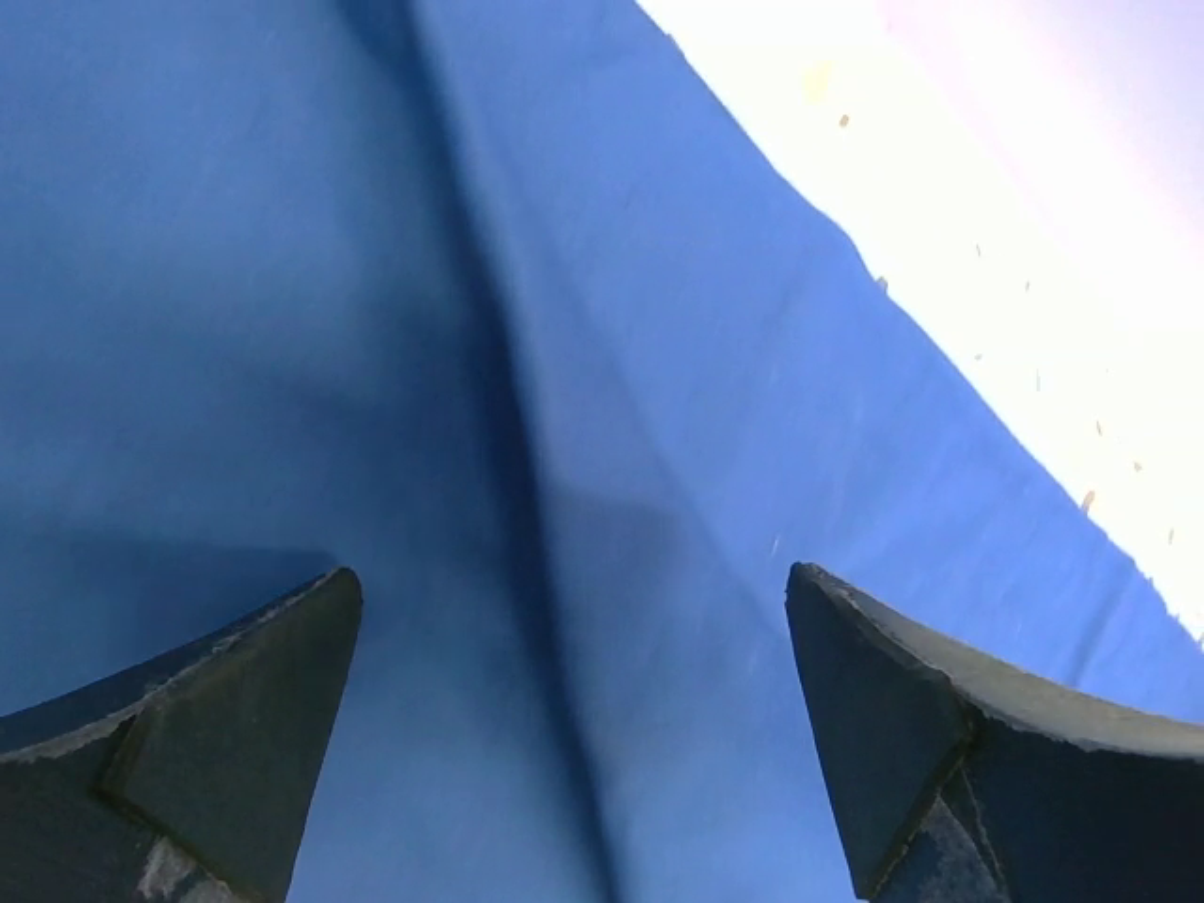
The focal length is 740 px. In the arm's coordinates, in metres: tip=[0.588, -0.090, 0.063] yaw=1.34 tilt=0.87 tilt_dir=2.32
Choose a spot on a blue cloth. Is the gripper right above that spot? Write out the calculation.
Blue cloth: at (433, 296)
Spot straight below the gripper: (491, 536)
Gap right in the picture ≈ -0.013 m
Gap up in the picture ≈ 0.057 m
Picture right, in the arm's axes = (cos(yaw), sin(yaw)) = (cos(1.34), sin(1.34)) = (0.229, 0.973)
Picture up, in the arm's axes = (-sin(yaw), cos(yaw)) = (-0.973, 0.229)
Move = gap right × picture right + gap up × picture up = -0.013 × (0.229, 0.973) + 0.057 × (-0.973, 0.229) = (-0.058, 0.000) m
New position = tip + move = (0.588, -0.090) + (-0.058, 0.000) = (0.530, -0.090) m
Distance to move = √((-0.058)² + 0.000²) = 0.058 m
Lined up (within 0.02 m)? 0.058 ≥ 0.02, so no
